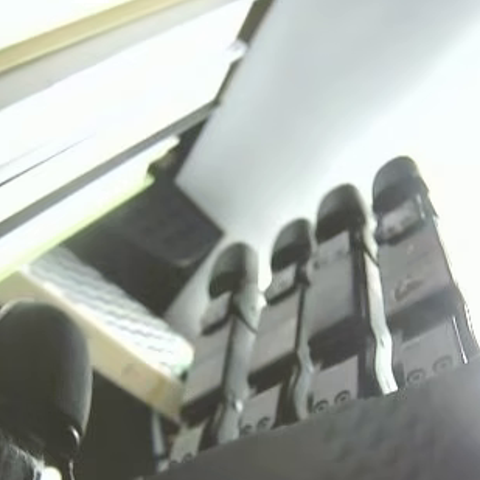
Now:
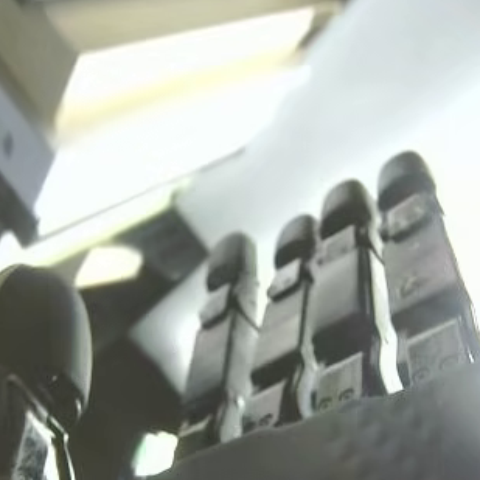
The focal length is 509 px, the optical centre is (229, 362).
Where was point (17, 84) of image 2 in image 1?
out of view
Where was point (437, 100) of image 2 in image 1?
[450, 5]
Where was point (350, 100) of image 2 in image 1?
[347, 27]
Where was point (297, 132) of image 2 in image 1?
[294, 78]
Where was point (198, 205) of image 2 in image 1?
[202, 182]
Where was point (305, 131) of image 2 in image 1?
[302, 75]
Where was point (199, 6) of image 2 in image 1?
out of view
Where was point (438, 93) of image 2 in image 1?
out of view
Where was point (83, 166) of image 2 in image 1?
out of view
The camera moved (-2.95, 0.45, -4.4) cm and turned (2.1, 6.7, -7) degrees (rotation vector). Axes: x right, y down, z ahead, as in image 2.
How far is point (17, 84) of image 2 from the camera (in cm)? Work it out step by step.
Match in image 1: out of view, so can't triangulate
Depth ≈ 16.6 cm
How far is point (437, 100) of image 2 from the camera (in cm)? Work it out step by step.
Match in image 1: (450, 5)
Lens distortion: small
Without the rotation = (450, 5) rotated by (-2.1, -6.7, 7) degrees = (416, 71)
Shift in y = 71 - 100 = -29 px
Pixels from centre = 71 - 362 = -291 px
Depth = (focal length * move down - pixels from centre * move ahead) / shift = (509 * 0.45 - (-291) * (-4.4)) / (-29) = (229.05 - 1280.4) / (-29) = -1051.35 / (-29) = 36.3 cm
